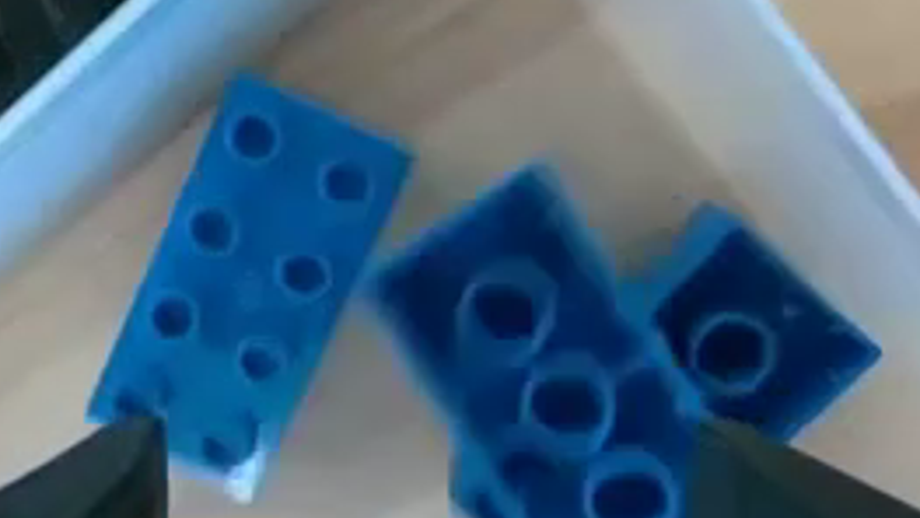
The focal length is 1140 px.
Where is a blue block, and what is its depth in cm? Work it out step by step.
Position in the image: (285, 201)
Endpoints: (160, 246), (331, 327)
Apparent size = sqrt((331 - 160)^2 + (327 - 246)^2) = 189 px
Actual size ≈ 3.0 cm
Distance = focal length * actual size / apparent size = 1140 * 3.0 / 189 = 18.1 cm
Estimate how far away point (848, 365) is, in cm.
16.9
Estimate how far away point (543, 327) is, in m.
0.167
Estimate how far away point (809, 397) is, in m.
0.170
